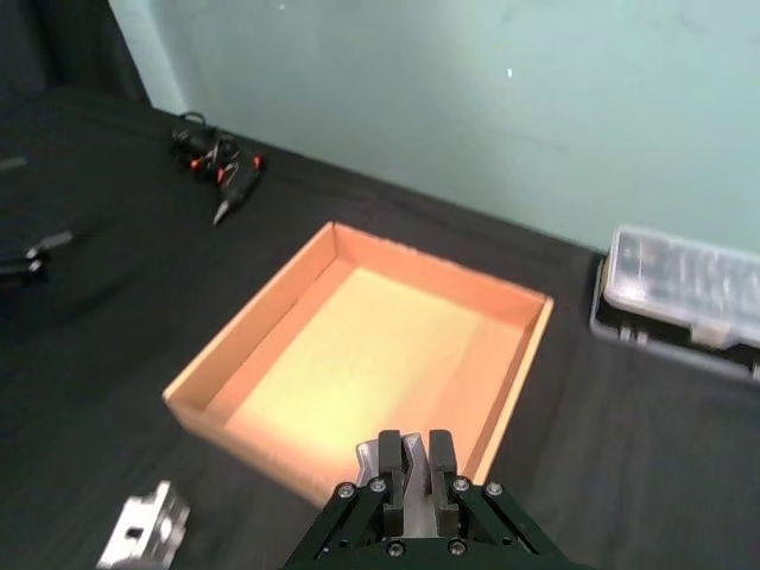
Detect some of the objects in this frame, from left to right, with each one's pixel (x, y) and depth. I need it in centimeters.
- black tool: [236, 181], 49.7 cm
- wooden box: [360, 335], 37.9 cm
- clear plastic case: [711, 291], 35.1 cm

